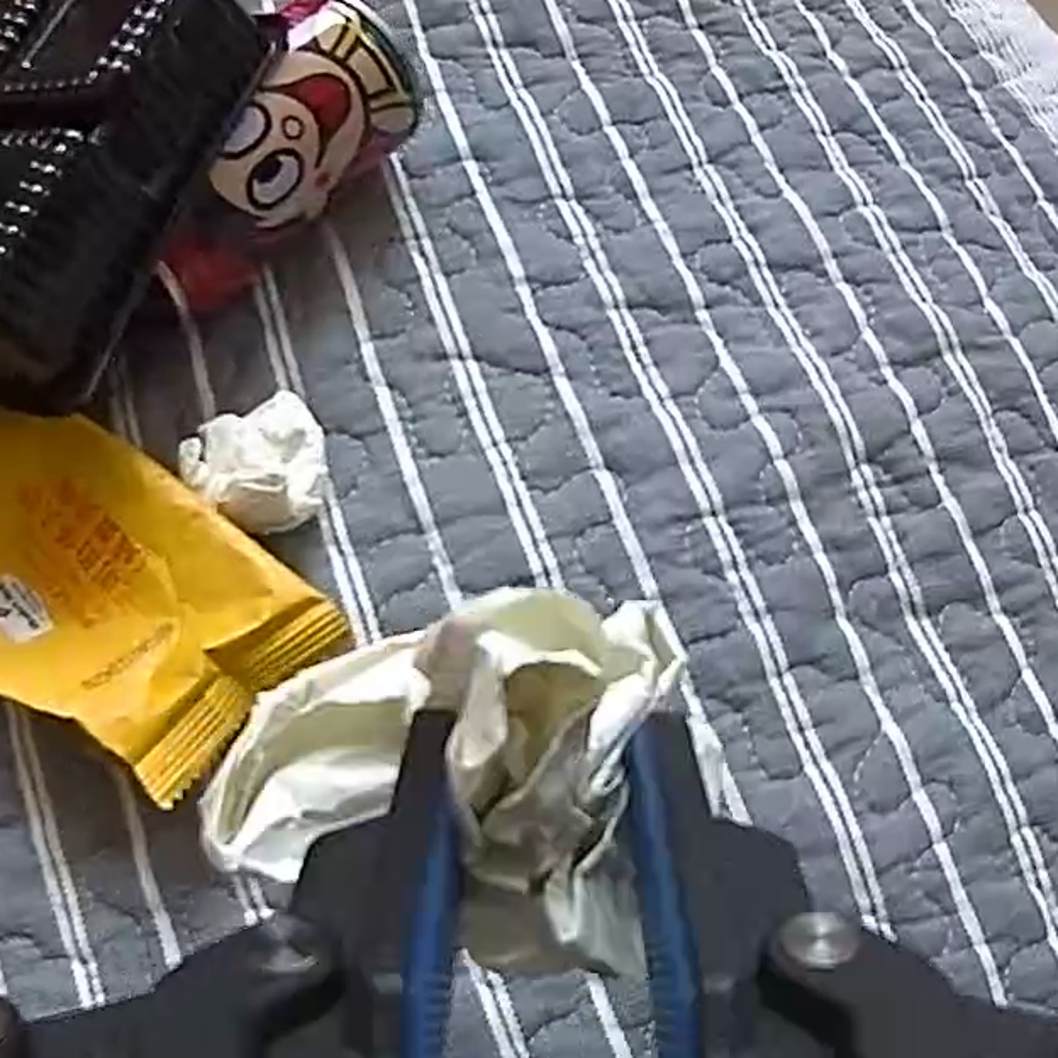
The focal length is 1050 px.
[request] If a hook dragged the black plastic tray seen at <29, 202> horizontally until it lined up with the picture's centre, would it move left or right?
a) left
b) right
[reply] b
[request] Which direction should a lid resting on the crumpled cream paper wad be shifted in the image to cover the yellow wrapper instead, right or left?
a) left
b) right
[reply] a
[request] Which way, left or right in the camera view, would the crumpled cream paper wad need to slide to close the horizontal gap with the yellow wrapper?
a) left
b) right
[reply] a
